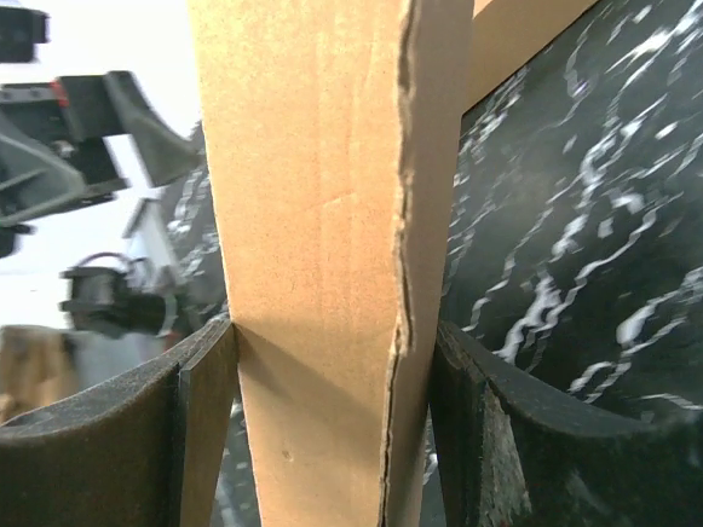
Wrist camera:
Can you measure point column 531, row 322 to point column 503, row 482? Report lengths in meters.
0.260

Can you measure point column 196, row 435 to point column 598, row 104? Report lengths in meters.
0.336

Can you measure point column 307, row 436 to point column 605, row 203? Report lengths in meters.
0.261

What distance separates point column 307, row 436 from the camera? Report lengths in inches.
5.4

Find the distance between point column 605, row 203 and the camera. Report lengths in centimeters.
30.6

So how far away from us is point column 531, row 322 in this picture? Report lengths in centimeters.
32.3

